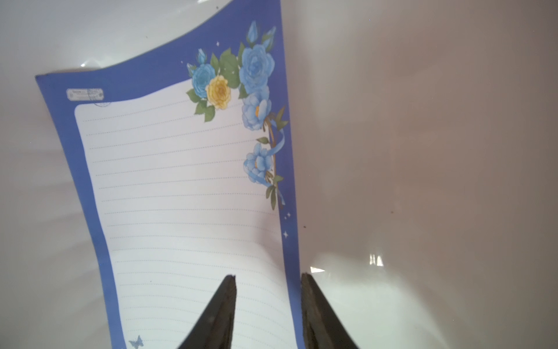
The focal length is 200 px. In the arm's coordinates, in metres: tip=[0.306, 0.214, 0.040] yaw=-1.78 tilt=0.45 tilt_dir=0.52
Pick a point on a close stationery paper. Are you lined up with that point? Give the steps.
Close stationery paper: pixel (173, 124)
Going straight down, the gripper lands at: (285, 253)
Error right in the image ≈ -0.071 m
Error up in the image ≈ 0.075 m
Image right, in the arm's axes = (cos(yaw), sin(yaw)) = (cos(-1.78), sin(-1.78)) = (-0.208, -0.978)
Image up, in the arm's axes = (-sin(yaw), cos(yaw)) = (0.978, -0.208)
Move = error right × image right + error up × image up = -0.071 × (-0.208, -0.978) + 0.075 × (0.978, -0.208) = (0.088, 0.054) m
Goal = tip + move = (0.306, 0.214) + (0.088, 0.054) = (0.394, 0.268) m
Length of the move = √(0.088² + 0.054²) = 0.103 m
Lined up (within 0.02 m)? 0.103 ≥ 0.02, so no
